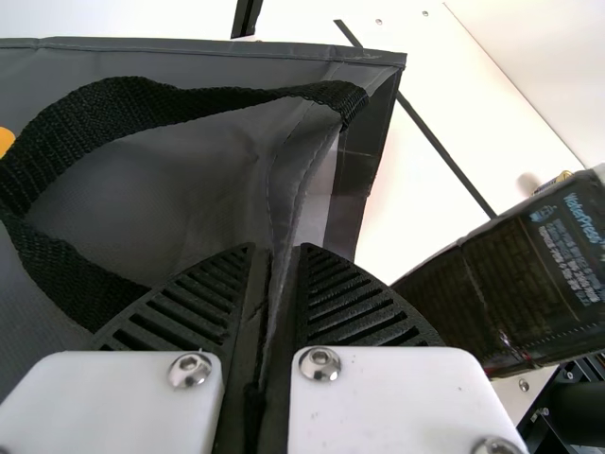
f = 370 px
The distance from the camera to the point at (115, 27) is 0.40 m.
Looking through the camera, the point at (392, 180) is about 0.49 m away.
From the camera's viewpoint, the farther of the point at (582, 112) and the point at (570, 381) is the point at (582, 112).
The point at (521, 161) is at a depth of 0.62 m.
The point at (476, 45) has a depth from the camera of 0.73 m.
